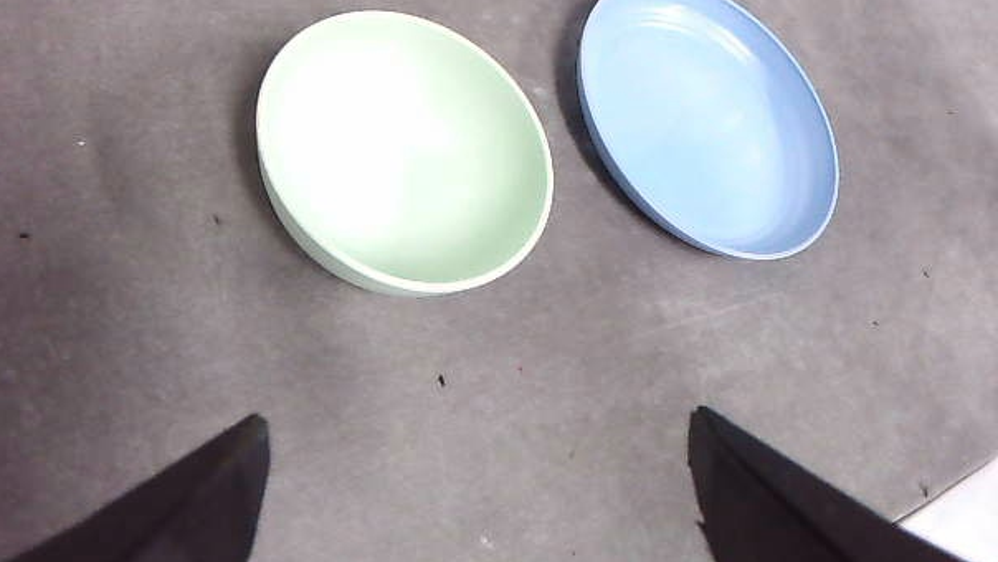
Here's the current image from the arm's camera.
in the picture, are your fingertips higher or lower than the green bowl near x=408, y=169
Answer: lower
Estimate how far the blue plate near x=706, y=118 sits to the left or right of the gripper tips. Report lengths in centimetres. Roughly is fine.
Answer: right: 15 cm
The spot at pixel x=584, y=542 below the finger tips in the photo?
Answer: yes
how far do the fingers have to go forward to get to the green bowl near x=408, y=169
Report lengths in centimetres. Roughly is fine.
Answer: 26 cm
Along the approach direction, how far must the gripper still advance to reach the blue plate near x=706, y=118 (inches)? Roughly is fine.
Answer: 15 in
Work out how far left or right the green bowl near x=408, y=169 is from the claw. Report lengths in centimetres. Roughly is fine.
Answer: left: 4 cm
